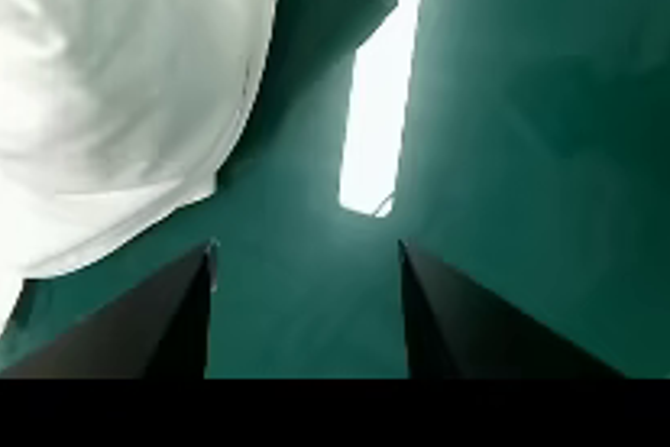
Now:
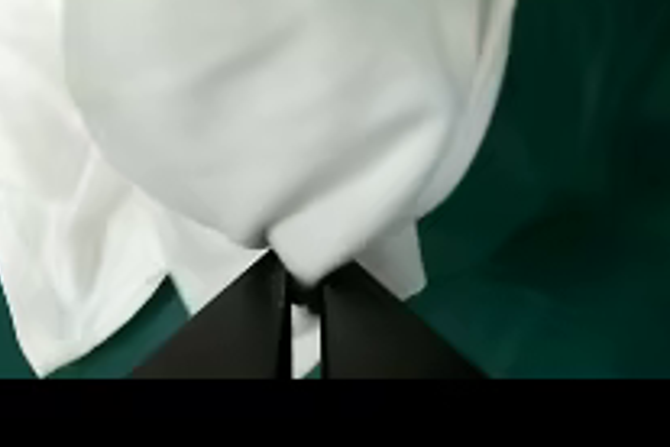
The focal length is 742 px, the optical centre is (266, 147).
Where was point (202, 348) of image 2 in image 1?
on the gripper
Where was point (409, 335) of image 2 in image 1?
on the gripper
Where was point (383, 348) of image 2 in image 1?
on the gripper
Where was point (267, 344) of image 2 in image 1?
on the gripper
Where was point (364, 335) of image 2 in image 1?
on the gripper
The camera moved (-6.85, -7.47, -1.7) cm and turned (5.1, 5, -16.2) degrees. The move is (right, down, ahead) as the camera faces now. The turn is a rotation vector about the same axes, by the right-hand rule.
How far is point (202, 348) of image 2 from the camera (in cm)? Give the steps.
Match in image 1: it moves with the camera, so can't triangulate
Depth ≈ 11.1 cm
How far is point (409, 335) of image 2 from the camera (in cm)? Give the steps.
Match in image 1: it moves with the camera, so can't triangulate
Depth ≈ 12.0 cm
